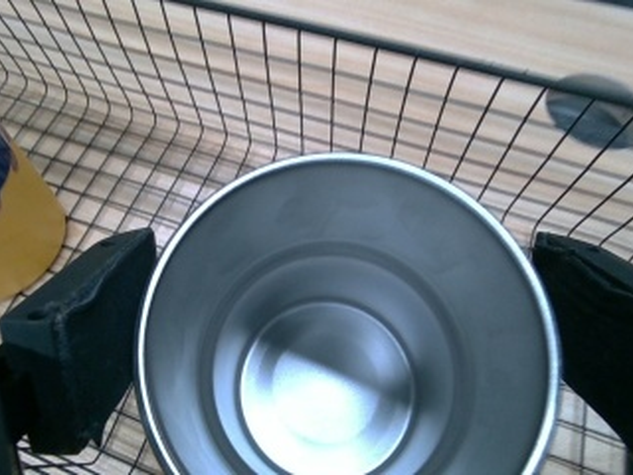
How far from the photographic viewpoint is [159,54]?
0.235m

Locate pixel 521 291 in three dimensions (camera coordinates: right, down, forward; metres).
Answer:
(0.037, 0.010, 0.079)

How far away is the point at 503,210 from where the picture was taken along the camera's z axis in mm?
191

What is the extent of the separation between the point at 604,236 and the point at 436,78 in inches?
4.35

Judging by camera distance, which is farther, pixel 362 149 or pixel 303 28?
pixel 362 149

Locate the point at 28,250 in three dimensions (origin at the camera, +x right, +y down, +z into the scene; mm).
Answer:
(-110, 5, 161)

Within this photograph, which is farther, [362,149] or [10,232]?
[362,149]

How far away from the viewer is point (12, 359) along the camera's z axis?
0.197 ft

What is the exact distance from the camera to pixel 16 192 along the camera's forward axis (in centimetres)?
14.6

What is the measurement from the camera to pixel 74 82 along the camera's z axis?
0.226 m

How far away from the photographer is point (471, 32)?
0.243 meters

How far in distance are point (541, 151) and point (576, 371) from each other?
15.5 centimetres

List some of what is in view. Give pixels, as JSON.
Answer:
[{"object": "steel cup", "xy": [345, 327]}]

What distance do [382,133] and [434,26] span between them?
85 millimetres

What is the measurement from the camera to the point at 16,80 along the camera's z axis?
0.744 feet

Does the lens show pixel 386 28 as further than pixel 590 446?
Yes

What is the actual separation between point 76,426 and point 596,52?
28.6 centimetres

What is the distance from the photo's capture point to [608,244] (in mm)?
184
